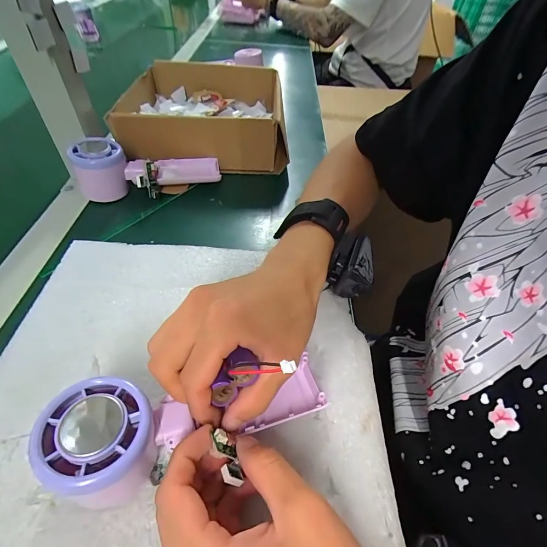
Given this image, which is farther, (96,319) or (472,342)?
(96,319)

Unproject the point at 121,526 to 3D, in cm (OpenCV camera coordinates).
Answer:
(-8.6, 14.3, 18.1)

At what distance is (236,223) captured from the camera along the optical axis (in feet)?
1.239

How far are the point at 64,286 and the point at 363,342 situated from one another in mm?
263

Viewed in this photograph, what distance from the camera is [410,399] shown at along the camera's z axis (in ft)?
0.977

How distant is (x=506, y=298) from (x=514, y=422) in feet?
0.254

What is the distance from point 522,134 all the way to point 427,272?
224mm

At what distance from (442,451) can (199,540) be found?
0.631ft

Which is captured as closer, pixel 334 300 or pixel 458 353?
pixel 458 353

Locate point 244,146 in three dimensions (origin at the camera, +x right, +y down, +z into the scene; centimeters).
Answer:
(-3.7, -16.1, 40.6)

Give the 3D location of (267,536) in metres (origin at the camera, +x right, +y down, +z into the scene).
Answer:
(-0.003, 0.115, 0.140)

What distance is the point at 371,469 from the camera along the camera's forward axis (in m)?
0.202

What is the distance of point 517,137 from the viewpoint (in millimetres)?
193

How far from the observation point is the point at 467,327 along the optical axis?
222mm

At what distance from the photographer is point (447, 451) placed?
237 mm

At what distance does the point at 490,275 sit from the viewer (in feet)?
0.701

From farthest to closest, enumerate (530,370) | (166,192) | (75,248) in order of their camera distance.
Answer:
(166,192), (75,248), (530,370)

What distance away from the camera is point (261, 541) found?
13.7 centimetres

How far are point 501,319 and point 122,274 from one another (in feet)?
1.001

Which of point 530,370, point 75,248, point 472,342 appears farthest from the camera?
point 75,248

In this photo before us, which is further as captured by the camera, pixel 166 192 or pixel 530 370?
pixel 166 192

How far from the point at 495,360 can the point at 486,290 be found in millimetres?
47

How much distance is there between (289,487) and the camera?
151mm
